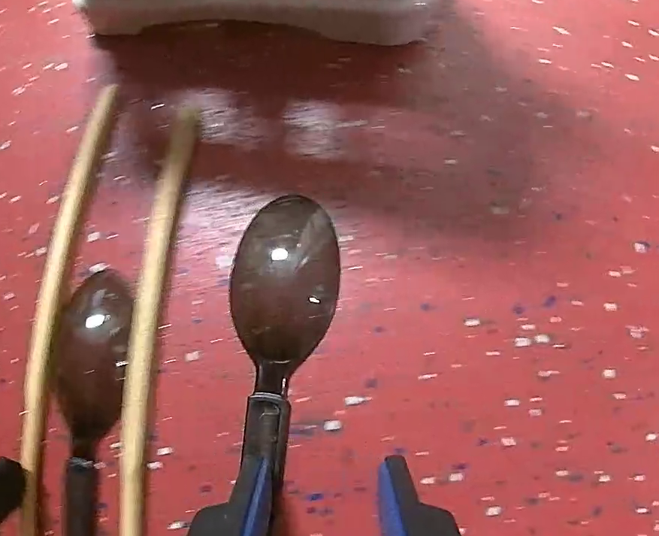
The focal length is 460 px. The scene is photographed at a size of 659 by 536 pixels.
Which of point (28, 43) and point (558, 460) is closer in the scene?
point (558, 460)

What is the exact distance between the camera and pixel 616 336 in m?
0.123

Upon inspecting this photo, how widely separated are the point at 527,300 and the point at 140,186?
0.125 meters

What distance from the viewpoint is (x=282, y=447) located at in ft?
0.374

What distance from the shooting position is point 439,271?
0.426 feet

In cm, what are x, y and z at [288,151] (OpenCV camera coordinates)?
(-1.3, -3.7, 14.3)

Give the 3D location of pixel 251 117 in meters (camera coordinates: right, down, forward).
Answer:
(-0.025, -0.050, 0.147)

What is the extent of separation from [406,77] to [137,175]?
0.095 m

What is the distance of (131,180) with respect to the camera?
14.3 centimetres

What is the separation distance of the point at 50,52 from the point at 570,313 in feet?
0.759

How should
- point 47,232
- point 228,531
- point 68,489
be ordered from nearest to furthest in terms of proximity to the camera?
point 228,531 < point 68,489 < point 47,232

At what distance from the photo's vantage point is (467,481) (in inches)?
4.44

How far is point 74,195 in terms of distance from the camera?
14.2 centimetres

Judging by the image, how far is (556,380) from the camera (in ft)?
0.394

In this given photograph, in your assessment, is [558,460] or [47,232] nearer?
[558,460]

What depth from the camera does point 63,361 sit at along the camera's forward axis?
0.403 ft

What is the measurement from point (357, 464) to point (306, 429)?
1.7 cm

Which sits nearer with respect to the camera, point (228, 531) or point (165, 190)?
point (228, 531)

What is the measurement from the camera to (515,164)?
0.140 meters

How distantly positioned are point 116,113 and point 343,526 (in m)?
0.157

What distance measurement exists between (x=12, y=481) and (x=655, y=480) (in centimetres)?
20.0

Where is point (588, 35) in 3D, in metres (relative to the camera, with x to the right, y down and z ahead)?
(0.109, -0.106, 0.159)

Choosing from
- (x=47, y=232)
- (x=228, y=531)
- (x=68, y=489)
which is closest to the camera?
(x=228, y=531)
